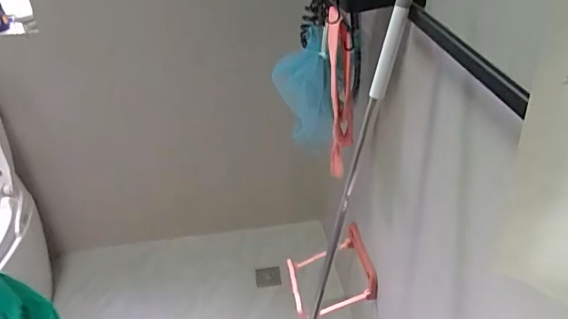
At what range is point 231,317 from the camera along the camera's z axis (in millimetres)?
1670

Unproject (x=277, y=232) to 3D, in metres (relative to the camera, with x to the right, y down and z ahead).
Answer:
(-0.026, 0.300, 1.892)

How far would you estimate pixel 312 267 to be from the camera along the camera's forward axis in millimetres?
1521

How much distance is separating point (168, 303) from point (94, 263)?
1.382 ft

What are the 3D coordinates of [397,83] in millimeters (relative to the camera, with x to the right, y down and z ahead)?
(225, -152, 911)

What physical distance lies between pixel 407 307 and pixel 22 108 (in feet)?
4.366

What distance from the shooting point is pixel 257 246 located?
1.892 m

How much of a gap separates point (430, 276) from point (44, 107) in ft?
4.219

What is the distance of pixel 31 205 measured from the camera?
1.610m

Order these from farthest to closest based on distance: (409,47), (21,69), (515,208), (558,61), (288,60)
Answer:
1. (21,69)
2. (288,60)
3. (409,47)
4. (515,208)
5. (558,61)

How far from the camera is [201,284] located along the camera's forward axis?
1.762 metres

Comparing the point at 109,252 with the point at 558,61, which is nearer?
the point at 558,61

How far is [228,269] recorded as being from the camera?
1.877 meters

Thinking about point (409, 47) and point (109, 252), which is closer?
point (409, 47)

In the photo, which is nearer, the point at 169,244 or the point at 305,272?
the point at 305,272

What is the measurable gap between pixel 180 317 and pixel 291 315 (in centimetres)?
41.6

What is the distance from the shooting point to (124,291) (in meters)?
1.738

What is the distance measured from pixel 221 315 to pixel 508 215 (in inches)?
59.76

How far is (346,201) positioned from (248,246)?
1.201 metres

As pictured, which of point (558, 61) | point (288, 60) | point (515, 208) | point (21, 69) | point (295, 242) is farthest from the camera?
point (295, 242)

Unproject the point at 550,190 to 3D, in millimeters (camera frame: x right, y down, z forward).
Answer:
(159, 18, 271)

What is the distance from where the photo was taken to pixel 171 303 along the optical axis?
5.602ft

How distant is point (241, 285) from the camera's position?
1.738 meters
